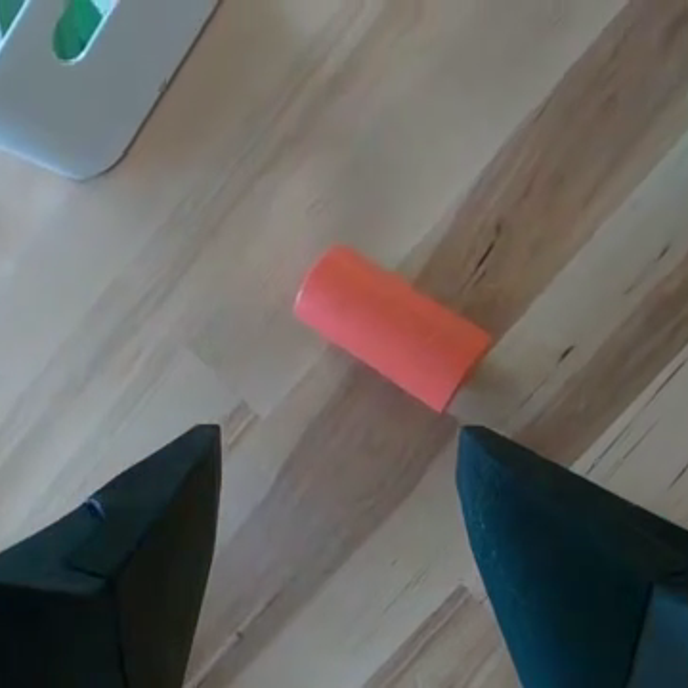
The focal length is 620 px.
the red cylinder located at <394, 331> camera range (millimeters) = 198
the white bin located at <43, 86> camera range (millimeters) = 208
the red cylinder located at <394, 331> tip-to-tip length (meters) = 0.061
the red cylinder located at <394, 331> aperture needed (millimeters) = 29
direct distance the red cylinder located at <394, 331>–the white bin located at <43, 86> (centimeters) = 14.4
